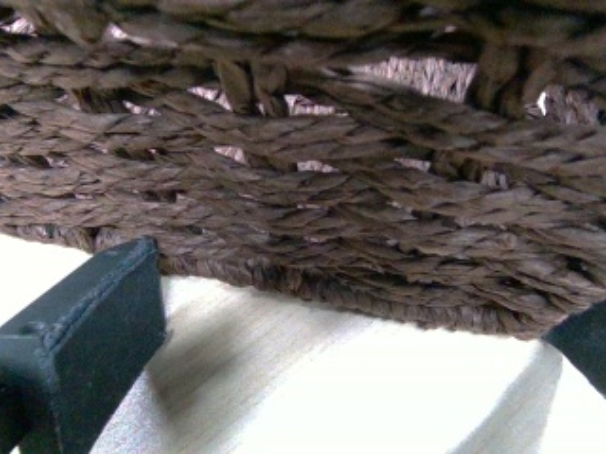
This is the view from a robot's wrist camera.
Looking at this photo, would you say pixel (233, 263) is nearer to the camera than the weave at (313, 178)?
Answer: No
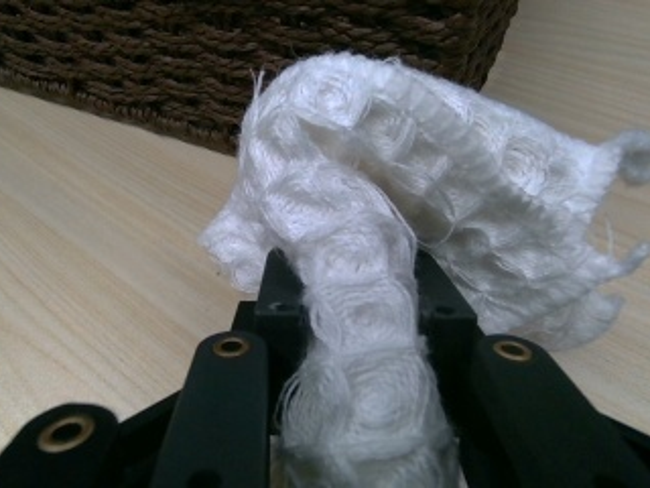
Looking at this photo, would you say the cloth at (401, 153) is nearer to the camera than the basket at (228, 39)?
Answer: Yes
